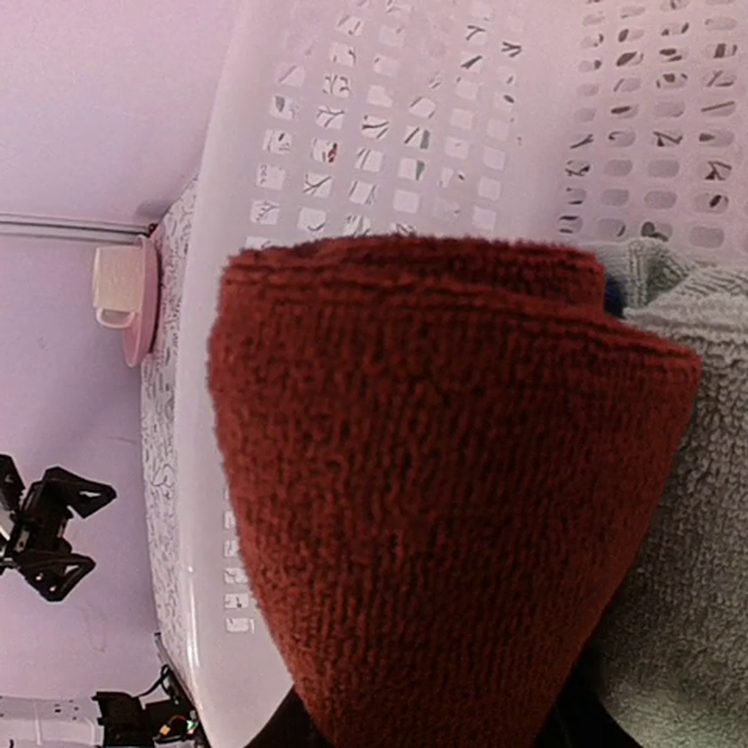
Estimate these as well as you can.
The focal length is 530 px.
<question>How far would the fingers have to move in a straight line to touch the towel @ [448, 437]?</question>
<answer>About 62 millimetres</answer>
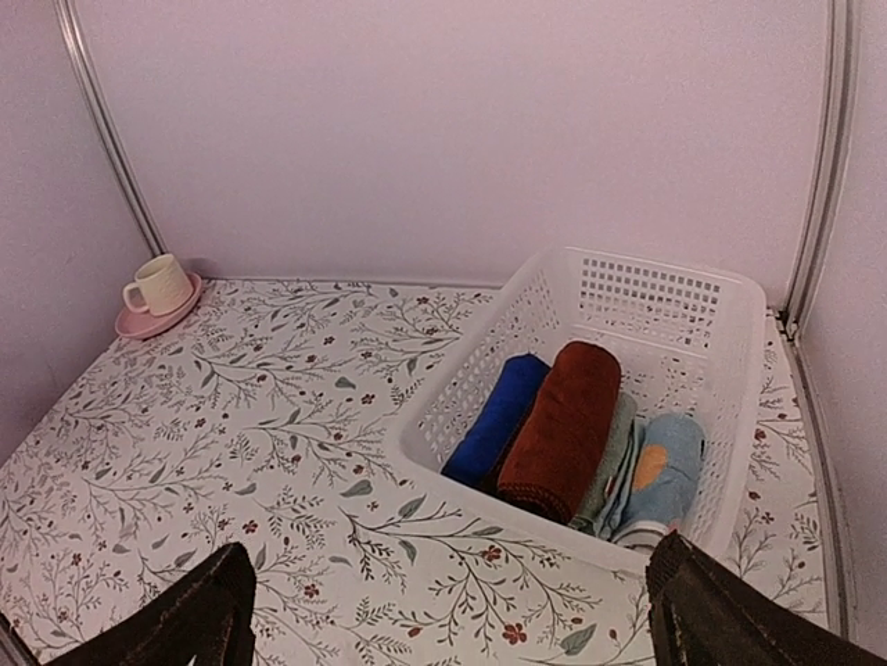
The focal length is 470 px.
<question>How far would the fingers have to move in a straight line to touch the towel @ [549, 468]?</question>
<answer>About 240 millimetres</answer>
